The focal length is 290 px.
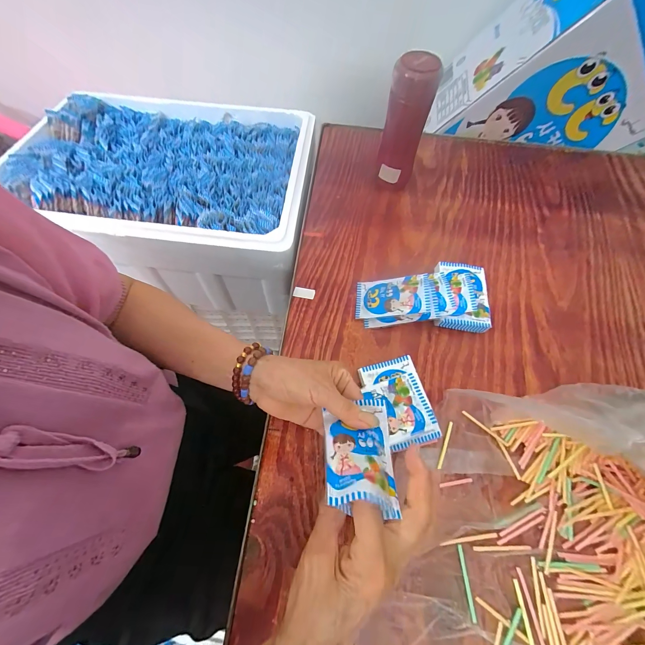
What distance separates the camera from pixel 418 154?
595mm

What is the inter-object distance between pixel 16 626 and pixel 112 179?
643mm

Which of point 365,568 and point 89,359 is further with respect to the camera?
point 89,359

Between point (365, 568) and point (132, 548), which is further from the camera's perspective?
point (132, 548)

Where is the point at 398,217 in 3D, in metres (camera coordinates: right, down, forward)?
(0.137, -0.190, 0.521)

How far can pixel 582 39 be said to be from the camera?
18.56 inches

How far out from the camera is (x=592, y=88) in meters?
0.533

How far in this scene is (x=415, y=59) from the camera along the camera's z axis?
1.319 ft

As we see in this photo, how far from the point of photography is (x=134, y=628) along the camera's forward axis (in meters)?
0.341

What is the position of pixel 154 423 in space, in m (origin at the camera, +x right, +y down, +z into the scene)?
(-0.166, 0.100, 0.286)

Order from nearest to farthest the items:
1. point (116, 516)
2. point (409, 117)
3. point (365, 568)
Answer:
point (365, 568)
point (116, 516)
point (409, 117)

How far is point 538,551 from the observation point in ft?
0.998

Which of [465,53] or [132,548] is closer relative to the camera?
[132,548]

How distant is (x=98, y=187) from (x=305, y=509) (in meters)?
0.643

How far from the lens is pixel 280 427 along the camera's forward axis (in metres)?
0.358

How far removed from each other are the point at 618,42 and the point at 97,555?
938 millimetres

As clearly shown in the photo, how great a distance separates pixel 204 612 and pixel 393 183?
700mm

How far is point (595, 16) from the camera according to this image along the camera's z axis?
0.444 m

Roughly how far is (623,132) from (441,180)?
0.398m

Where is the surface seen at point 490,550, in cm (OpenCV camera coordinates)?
(17.6, 23.9, 30.3)

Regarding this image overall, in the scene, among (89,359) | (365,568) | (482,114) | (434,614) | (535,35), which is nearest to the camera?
(365,568)

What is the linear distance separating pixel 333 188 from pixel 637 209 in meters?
0.595

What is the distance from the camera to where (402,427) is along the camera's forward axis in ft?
1.103
